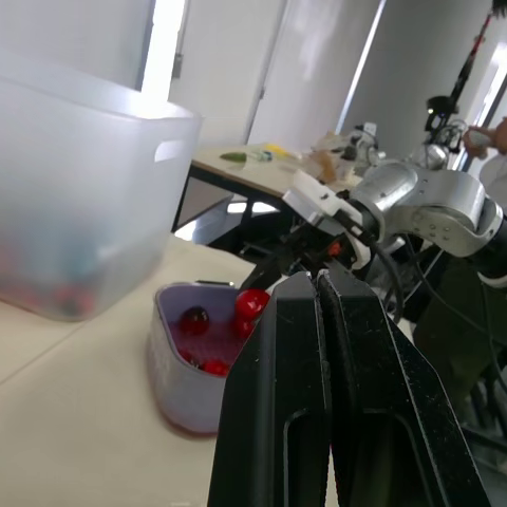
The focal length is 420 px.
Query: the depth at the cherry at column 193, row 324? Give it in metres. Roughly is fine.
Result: 0.42 m.
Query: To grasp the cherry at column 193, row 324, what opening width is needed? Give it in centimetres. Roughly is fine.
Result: Maybe 3 cm.
